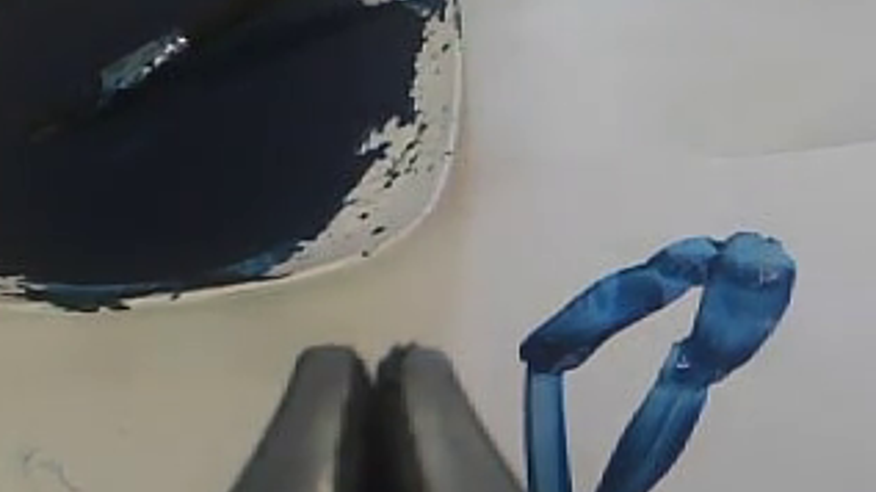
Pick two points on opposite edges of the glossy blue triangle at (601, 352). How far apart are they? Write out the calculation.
Real size ≈ 5.7 cm
Opposite edges: (548, 318), (699, 415)
Apparent size = √((699 - 548)² + (415 - 318)²) = 179 px
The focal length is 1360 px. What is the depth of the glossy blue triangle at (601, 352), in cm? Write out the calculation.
Distance = focal length · real size / apparent size = 1360 · 5.7 / 179 = 43.3 cm
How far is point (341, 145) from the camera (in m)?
0.51
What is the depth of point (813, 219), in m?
0.46
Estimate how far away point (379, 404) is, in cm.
10.3
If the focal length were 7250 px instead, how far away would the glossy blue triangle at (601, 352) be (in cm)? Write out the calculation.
Distance = focal length · real size / apparent size = 7250 · 5.7 / 179 = 230.9 cm
